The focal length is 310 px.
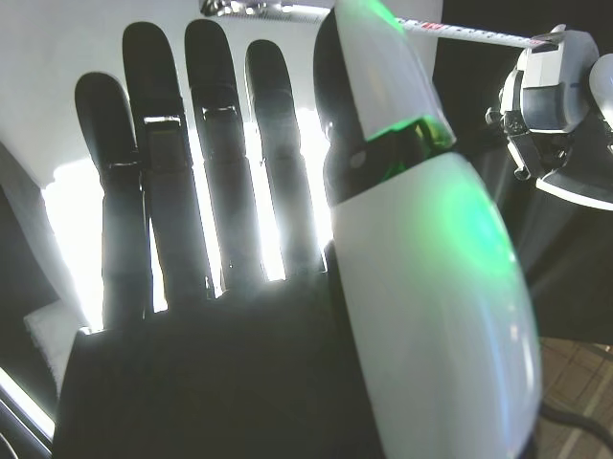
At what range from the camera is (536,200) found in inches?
27.08

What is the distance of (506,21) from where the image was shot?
50.7 centimetres

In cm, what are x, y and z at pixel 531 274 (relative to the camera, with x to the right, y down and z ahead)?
(56.7, 7.2, 75.9)

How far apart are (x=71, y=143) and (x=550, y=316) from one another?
1.04 metres

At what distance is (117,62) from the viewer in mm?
256

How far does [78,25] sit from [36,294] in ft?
1.65

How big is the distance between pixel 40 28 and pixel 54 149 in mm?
94

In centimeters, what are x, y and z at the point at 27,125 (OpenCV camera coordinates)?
(-23.2, -10.0, 23.7)

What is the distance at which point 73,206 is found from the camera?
296mm

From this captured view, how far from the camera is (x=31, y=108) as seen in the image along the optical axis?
233 millimetres

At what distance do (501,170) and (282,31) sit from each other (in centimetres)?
59.6

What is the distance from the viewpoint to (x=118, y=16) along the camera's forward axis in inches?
9.43

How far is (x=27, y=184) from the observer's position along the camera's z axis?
26.2 cm

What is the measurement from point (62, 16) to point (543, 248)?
3.059 ft

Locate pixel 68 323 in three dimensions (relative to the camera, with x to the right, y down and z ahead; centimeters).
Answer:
(-46.5, 14.9, 56.9)

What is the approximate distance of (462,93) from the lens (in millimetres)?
603

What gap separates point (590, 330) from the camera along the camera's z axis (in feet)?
2.48
